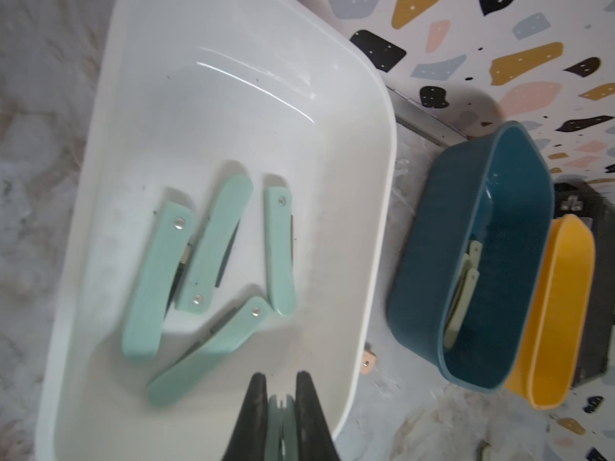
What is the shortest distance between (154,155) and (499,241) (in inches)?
15.98

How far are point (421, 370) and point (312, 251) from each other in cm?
22.6

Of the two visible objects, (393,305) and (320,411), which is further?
(393,305)

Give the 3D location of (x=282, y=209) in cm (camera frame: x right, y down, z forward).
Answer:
(-1.9, -1.4, 19.3)

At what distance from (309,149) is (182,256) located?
12.2cm

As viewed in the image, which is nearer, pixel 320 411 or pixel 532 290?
pixel 320 411

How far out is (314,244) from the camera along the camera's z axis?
0.210 meters

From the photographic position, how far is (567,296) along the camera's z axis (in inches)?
17.37

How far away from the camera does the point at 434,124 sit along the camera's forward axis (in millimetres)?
326

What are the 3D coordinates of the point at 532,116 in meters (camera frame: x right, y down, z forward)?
(0.251, -0.120, 0.324)

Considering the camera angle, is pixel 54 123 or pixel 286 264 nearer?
pixel 54 123

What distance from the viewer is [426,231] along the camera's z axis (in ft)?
0.888

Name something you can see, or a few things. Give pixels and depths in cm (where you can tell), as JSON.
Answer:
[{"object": "mint knife", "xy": [280, 418]}, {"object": "white tub", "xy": [357, 158], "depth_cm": 18.9}]

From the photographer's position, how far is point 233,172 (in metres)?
0.178

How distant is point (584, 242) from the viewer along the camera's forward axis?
0.421 meters

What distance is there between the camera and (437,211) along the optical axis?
0.270m

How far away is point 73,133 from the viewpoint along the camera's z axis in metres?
0.132

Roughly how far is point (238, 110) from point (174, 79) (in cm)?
4.2
